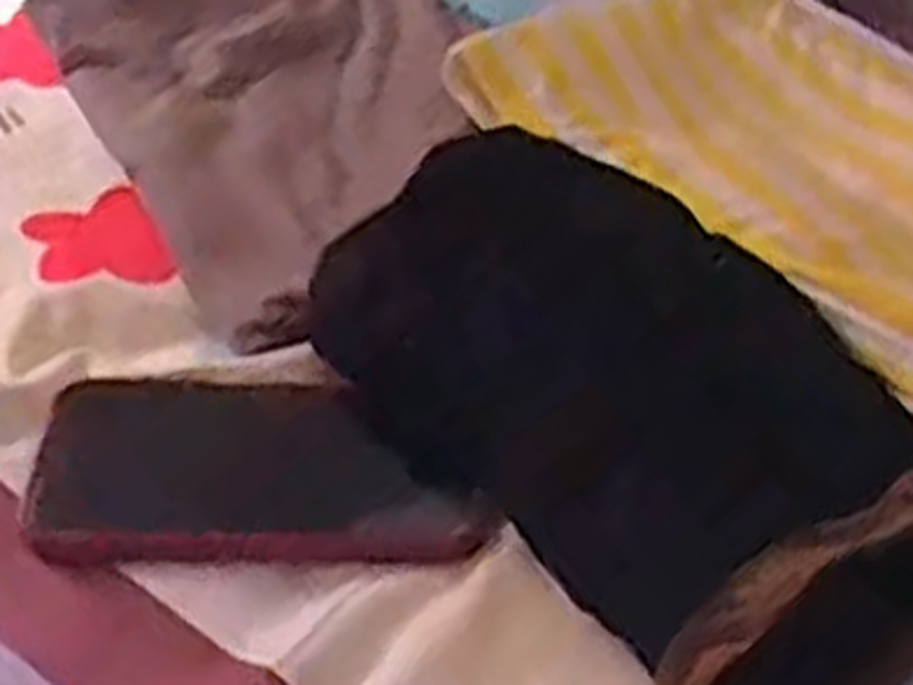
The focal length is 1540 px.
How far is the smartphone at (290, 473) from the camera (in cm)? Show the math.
Opposite edges: (23, 525), (496, 522)
True span parallel to the image plane ≈ 17.2 cm
Apparent span = √((496 - 23)² + (525 - 522)²) = 473 px
Depth = focal length · true span / apparent span = 1540 · 17.2 / 473 = 56.0 cm
